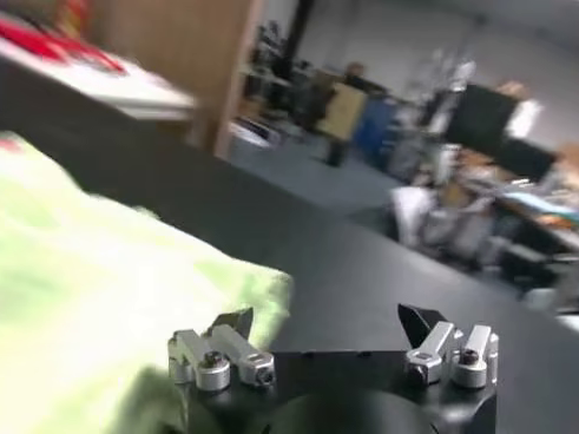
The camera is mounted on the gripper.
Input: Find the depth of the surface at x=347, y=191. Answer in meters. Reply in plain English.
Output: From where the picture was taken, the surface at x=347, y=191 is about 4.20 m away.
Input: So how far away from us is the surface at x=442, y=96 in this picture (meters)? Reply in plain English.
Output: The surface at x=442, y=96 is at a depth of 2.79 m.
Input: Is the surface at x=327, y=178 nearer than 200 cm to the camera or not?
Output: no
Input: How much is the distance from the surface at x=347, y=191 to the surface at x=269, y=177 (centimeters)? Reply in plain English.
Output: The surface at x=347, y=191 and the surface at x=269, y=177 are 99 cm apart.
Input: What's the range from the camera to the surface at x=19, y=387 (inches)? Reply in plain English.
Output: The range from the camera to the surface at x=19, y=387 is 7 in.
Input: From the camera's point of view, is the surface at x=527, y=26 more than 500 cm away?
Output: yes
